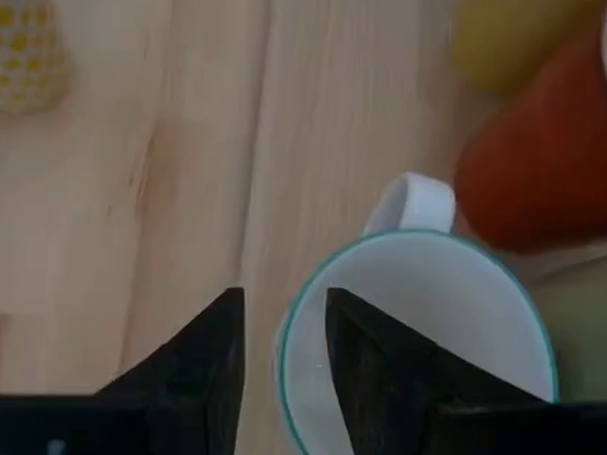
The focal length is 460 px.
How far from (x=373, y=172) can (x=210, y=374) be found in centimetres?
22.1

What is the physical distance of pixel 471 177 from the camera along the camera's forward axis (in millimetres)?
257

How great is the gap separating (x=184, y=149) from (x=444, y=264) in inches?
7.97

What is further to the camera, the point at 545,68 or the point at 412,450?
the point at 545,68

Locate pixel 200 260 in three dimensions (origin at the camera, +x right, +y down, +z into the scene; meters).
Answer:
(-0.066, 0.021, 0.283)

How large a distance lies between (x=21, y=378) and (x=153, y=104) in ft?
0.629

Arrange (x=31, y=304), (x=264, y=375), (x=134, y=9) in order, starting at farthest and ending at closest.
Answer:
(x=134, y=9) → (x=31, y=304) → (x=264, y=375)

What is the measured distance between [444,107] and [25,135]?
0.268 metres

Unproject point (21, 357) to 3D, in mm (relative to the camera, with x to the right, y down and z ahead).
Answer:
(-166, 77, 250)

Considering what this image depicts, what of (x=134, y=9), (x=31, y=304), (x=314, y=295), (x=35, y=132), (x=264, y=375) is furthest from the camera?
(x=134, y=9)

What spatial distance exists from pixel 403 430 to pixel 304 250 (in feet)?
0.607

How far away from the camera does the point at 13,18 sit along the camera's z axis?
207mm

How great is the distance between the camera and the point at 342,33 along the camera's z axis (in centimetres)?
29.0

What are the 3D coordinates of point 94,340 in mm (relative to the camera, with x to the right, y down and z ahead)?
(-125, 68, 260)

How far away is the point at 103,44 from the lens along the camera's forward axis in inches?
12.03

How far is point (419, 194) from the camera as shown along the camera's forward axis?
0.166 meters

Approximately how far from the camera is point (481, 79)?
28.5 centimetres

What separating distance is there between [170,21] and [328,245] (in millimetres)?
201

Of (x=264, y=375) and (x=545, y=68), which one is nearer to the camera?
(x=545, y=68)

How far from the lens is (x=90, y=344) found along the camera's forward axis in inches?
10.19

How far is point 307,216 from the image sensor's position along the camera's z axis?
25.8 cm

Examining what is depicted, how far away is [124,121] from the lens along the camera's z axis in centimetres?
29.5

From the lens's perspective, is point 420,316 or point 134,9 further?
point 134,9
